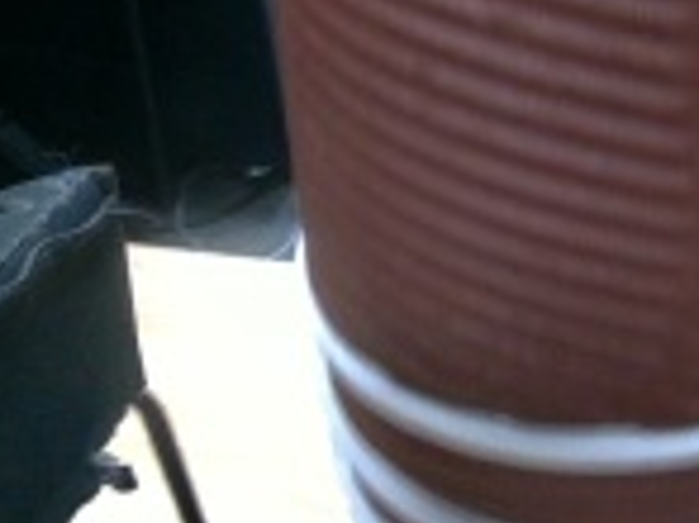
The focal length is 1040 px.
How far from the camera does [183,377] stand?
0.47 m

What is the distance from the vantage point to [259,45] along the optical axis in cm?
151.8

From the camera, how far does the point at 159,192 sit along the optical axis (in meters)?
1.56

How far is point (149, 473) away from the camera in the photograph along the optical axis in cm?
42.9

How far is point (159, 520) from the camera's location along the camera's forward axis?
1.341 ft

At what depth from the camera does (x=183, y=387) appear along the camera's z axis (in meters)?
0.47

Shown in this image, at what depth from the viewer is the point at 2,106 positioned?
62.11 inches

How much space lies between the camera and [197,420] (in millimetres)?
446
